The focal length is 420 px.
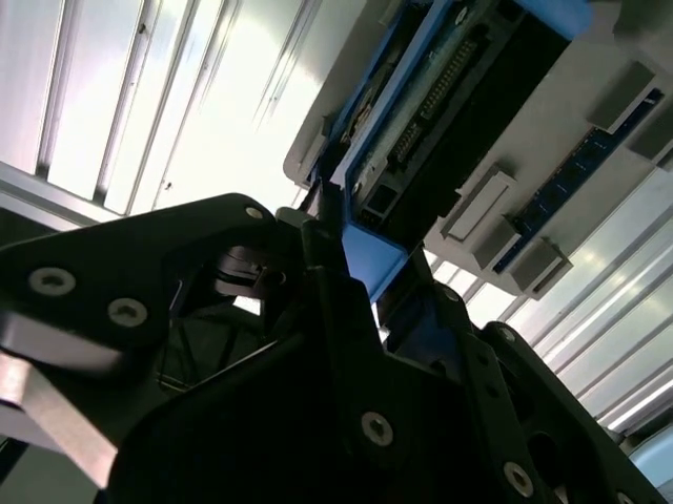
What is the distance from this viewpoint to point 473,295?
0.331 metres

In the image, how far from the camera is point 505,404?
83 mm

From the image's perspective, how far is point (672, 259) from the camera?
310 millimetres

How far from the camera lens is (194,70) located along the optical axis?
0.252 m

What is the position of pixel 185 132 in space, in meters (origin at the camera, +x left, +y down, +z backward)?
(0.097, -0.077, -0.271)

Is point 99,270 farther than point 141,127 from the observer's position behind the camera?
No

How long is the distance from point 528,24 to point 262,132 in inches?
7.91

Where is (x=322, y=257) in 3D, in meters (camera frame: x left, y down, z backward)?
(0.003, 0.002, -0.103)

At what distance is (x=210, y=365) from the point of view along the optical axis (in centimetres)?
130.0

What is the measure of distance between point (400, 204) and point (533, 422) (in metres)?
0.063

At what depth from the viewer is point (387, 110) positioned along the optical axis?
0.414ft

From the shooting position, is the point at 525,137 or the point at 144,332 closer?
the point at 144,332

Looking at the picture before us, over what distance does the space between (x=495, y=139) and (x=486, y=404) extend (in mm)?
64

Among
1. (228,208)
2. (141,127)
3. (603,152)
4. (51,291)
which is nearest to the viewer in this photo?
(51,291)

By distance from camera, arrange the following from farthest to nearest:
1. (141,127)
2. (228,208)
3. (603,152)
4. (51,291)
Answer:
(141,127), (603,152), (228,208), (51,291)

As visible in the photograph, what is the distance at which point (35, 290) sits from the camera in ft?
0.201

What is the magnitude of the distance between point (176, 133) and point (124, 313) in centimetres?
23.4

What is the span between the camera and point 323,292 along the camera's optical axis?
0.282 feet

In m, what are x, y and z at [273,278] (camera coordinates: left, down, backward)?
(0.016, 0.007, -0.107)

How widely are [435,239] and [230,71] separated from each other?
0.570ft

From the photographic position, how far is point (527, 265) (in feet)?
0.977

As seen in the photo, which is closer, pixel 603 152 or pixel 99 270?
pixel 99 270

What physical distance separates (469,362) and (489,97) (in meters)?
0.063
